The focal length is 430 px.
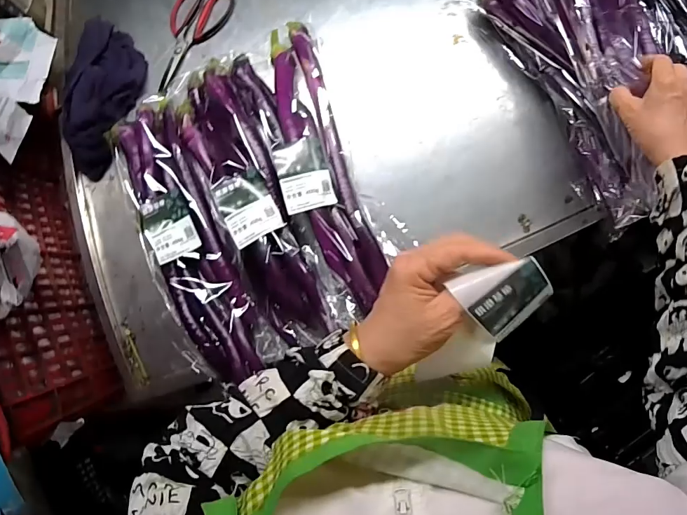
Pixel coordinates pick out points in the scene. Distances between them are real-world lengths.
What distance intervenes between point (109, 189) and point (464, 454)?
1.933 feet

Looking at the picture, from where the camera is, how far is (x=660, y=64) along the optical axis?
1.012 ft

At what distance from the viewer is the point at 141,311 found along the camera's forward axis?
0.568 metres

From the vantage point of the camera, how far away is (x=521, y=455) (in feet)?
0.602

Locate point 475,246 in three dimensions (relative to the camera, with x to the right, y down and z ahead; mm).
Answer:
(92, -7, 294)

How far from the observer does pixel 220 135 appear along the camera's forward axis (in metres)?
0.502

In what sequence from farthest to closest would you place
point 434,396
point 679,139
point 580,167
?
1. point 580,167
2. point 434,396
3. point 679,139

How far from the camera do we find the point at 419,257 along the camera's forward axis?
298 mm

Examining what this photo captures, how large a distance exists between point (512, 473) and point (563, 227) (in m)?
0.415

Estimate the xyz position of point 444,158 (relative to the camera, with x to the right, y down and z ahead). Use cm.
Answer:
(12.9, -12.7, 53.6)

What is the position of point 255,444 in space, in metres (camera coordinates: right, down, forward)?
(-0.072, 0.144, 0.309)

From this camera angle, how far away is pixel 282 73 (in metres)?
0.512

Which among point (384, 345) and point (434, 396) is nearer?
point (384, 345)

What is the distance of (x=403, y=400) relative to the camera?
0.405 meters

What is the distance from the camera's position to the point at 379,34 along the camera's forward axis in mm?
543

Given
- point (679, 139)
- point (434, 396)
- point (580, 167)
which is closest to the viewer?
point (679, 139)

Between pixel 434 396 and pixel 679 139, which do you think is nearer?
pixel 679 139

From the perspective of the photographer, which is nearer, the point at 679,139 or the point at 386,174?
the point at 679,139

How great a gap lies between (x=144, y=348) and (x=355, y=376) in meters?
0.388

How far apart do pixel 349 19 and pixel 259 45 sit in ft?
0.437

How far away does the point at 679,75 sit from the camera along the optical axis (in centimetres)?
29.4

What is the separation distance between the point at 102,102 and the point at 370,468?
0.576 m

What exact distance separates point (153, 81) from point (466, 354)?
1.840 feet
